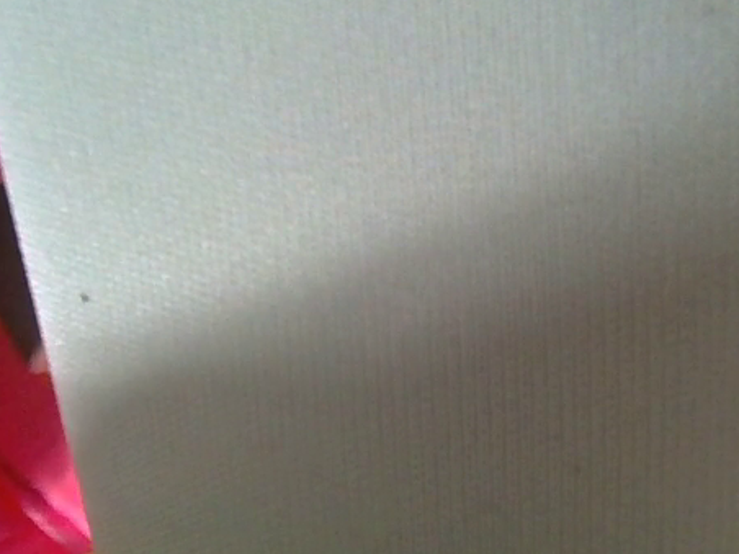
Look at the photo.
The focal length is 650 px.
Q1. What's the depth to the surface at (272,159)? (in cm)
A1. about 5.0 cm

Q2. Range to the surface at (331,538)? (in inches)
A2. about 2.1 in

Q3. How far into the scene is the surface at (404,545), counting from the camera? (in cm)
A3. about 5.2 cm

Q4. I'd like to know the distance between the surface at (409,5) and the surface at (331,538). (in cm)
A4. about 4.2 cm

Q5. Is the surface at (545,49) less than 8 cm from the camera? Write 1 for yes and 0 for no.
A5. 1

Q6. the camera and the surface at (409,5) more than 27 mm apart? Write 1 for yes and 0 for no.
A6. 1

